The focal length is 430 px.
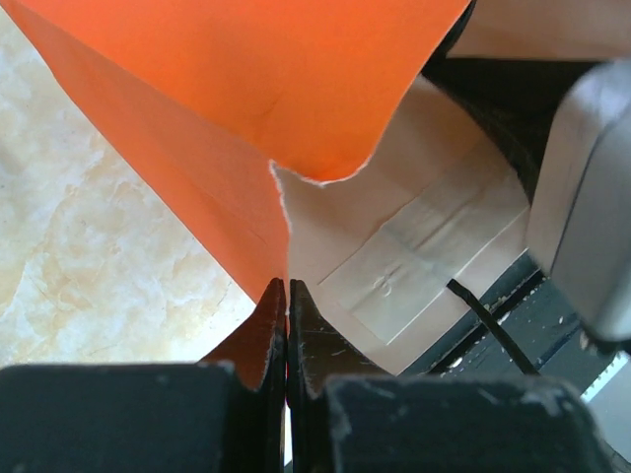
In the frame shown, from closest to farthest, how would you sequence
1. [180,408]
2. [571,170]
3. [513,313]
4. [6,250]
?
[180,408]
[571,170]
[6,250]
[513,313]

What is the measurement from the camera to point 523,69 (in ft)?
0.626

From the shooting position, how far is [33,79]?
284 mm

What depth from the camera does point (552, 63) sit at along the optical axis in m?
0.189

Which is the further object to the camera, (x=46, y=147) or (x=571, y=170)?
(x=46, y=147)

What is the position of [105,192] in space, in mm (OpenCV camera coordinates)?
(-152, -32, 298)

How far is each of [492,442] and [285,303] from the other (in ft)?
0.303

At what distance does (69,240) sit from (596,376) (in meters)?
0.495

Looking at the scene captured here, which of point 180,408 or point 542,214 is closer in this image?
point 180,408

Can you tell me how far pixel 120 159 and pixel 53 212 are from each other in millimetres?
60

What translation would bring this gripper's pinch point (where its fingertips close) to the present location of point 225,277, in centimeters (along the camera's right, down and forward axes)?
(-6.0, 1.2, 17.7)

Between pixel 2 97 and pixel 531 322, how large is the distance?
0.478 meters

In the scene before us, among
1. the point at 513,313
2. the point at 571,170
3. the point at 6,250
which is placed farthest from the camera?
the point at 513,313

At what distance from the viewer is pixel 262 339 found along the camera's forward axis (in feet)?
0.299

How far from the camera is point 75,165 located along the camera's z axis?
0.957ft

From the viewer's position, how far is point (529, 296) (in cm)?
41.7

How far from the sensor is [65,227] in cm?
28.9

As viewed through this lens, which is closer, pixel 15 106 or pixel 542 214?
pixel 542 214

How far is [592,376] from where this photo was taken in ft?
1.425

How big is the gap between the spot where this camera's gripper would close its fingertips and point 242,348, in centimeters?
6.3

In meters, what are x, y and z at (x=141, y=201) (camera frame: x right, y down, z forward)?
(-0.129, -0.026, 0.306)

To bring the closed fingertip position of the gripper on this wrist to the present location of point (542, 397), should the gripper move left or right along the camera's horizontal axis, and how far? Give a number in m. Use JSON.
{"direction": "right", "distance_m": 0.027}

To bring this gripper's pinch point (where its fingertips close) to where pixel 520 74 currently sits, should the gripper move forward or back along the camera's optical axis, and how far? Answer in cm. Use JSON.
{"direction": "forward", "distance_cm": 3.9}

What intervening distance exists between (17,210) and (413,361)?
1.090ft

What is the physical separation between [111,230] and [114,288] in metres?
0.042

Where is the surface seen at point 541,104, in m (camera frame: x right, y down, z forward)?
(0.089, -0.052, 0.173)

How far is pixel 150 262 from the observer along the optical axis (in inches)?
12.11
